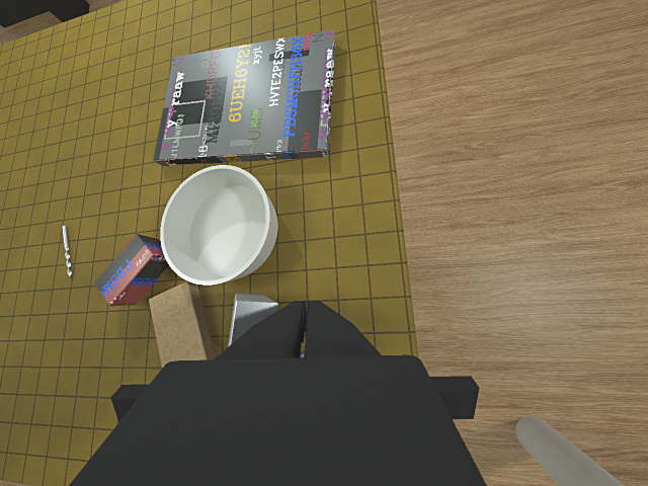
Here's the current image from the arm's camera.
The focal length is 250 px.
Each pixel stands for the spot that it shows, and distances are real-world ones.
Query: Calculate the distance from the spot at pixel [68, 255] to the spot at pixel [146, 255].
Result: ~13.7 centimetres.
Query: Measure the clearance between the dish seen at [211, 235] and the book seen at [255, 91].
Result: ~2.2 centimetres.
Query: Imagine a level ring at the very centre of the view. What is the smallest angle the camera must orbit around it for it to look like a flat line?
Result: ~73 degrees.
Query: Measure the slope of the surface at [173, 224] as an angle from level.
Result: ~80 degrees.
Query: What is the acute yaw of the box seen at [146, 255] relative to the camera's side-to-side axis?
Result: ~48 degrees.
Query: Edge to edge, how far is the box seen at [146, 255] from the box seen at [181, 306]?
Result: ~1.7 centimetres.
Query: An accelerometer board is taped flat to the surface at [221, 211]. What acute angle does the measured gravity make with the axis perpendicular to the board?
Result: ~0 degrees.
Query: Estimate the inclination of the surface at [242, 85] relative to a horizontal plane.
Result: ~0 degrees.
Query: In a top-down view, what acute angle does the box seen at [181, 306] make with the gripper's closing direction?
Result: ~69 degrees.
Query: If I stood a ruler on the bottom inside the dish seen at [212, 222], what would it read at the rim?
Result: ~2.7 centimetres.
